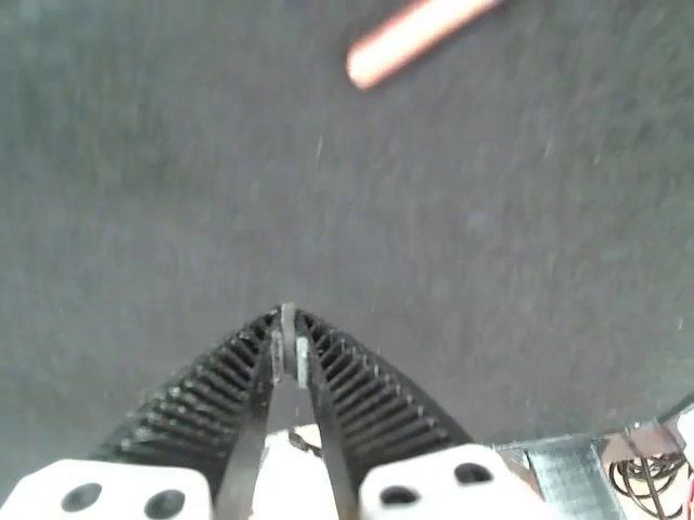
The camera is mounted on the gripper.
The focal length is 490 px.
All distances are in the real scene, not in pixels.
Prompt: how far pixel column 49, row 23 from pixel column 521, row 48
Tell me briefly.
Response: Around 11.1 centimetres, point to point.

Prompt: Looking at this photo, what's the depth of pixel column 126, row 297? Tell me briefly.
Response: Close to 17.1 centimetres.

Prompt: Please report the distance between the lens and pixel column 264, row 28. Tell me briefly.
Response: Around 11.6 centimetres.

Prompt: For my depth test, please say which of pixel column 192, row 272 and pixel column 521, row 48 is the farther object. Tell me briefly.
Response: Pixel column 192, row 272 is further away.

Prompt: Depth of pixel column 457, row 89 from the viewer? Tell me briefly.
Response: It's roughly 12.5 centimetres from the lens.

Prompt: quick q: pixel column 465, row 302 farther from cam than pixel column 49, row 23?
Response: yes

